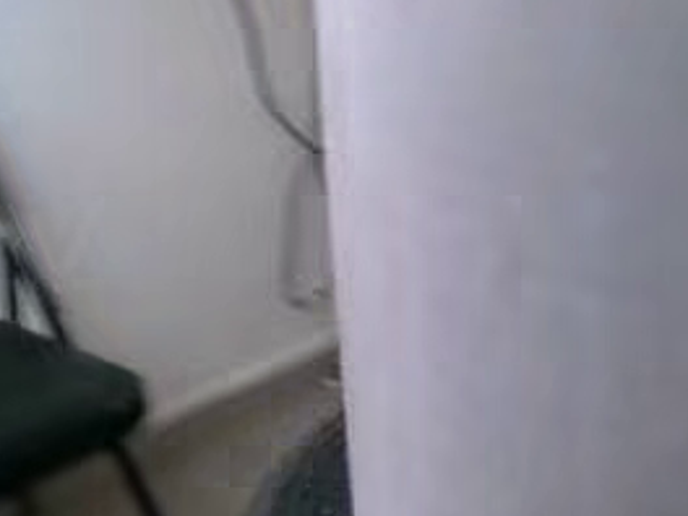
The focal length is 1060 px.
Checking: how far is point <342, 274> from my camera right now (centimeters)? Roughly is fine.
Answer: 6 centimeters
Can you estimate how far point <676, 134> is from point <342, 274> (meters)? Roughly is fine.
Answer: 0.02 meters
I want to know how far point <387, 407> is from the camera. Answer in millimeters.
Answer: 55 millimeters
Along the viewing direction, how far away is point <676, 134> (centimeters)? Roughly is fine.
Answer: 5 centimeters
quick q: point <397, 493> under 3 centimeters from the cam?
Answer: no
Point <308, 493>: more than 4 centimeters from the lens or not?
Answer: yes
